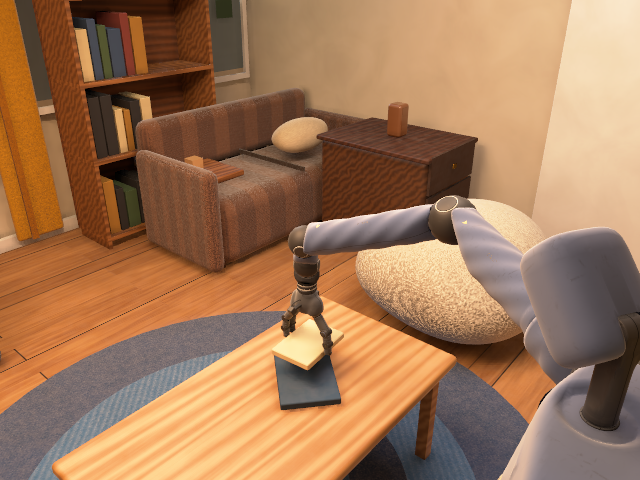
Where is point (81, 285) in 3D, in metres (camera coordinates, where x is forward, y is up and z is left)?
(3.134, -0.256, 1.342)

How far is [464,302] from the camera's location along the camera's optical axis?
233.2 centimetres

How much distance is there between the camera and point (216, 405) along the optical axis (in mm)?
1642

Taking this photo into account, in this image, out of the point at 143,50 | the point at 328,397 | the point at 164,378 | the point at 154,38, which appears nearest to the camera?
the point at 328,397

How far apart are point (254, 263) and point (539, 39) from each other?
2070mm

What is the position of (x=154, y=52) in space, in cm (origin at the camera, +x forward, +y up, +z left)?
(374.8, 126.2, 111.4)

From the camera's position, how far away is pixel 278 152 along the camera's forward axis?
398.9 centimetres

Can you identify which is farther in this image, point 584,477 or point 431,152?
point 431,152

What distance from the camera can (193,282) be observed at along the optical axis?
3167mm

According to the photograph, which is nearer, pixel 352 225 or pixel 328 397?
pixel 352 225

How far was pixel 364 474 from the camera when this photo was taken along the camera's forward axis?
1.957m

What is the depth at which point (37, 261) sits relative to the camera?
3.388 m

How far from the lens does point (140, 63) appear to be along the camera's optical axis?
132.49 inches

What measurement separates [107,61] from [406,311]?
87.27 inches

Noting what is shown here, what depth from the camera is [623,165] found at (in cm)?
293.1

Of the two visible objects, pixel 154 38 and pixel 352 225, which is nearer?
pixel 352 225

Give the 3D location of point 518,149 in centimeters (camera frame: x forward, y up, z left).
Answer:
(339.4, 55.1, -120.9)

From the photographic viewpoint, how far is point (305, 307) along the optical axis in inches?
64.80

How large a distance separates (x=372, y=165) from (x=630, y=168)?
4.482ft

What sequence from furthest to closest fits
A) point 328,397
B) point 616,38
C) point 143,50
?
point 143,50, point 616,38, point 328,397

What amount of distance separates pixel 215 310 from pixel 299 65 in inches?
88.16

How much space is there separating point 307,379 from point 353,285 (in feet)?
4.789

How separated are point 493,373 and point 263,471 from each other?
138.0cm
